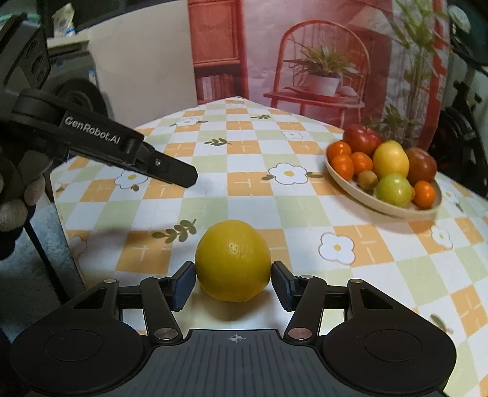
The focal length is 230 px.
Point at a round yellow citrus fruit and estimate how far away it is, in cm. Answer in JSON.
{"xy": [233, 260], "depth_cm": 12.3}
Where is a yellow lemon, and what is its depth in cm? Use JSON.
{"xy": [390, 159], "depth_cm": 24.4}
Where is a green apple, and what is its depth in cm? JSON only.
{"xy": [393, 189], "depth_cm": 20.9}
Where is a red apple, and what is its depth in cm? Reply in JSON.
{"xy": [362, 139], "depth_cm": 28.5}
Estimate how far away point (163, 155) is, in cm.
15.0
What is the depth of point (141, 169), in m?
0.140
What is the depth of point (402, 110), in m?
0.788
